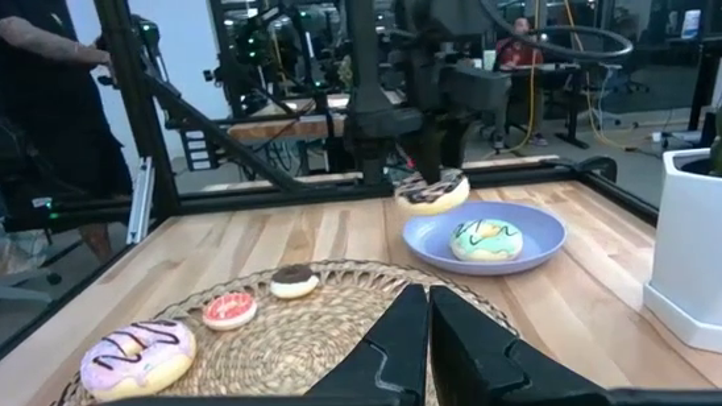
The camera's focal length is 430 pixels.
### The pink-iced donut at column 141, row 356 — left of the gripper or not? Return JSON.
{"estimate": true}

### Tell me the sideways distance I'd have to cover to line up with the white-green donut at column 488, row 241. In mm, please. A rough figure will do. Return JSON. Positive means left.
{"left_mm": -95}

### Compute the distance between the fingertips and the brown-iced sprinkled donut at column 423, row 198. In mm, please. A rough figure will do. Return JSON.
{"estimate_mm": 351}

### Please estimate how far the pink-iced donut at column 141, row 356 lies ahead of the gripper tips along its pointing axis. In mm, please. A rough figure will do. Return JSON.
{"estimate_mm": 178}

